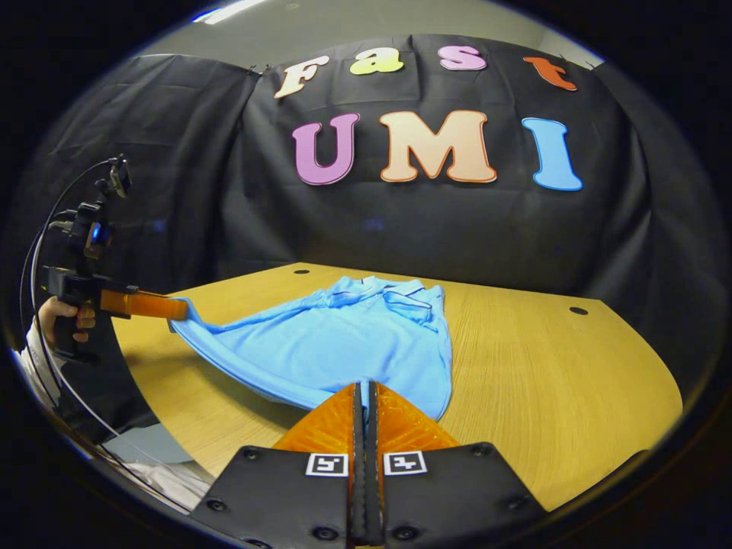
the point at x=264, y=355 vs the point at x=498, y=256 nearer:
The point at x=264, y=355
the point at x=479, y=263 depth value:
687 mm
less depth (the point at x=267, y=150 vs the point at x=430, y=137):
The point at x=430, y=137
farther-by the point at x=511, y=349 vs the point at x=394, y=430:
221 mm
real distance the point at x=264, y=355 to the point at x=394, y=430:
266 mm
